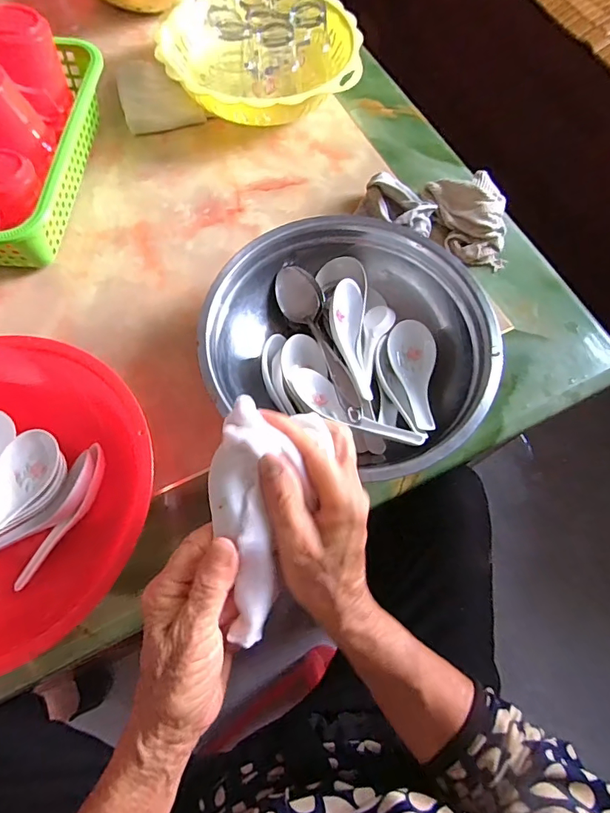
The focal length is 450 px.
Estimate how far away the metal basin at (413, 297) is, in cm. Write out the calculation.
Endpoints: (197, 348), (504, 348)
Actual size ≈ 29.4 cm
Size in the image = 504 - 197 = 307 px
Distance from the camera = focal length * actual size / size in the image = 450 * 29.4 / 307 = 43.1 cm
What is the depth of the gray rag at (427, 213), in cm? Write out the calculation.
Endpoints: (358, 211), (505, 211)
Actual size ≈ 16.7 cm
Size in the image = 505 - 358 = 147 px
Distance from the camera = focal length * actual size / size in the image = 450 * 16.7 / 147 = 51.1 cm
